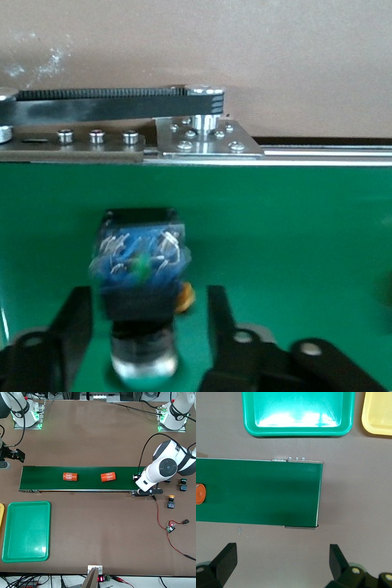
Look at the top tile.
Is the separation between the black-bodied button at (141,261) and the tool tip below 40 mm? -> Yes
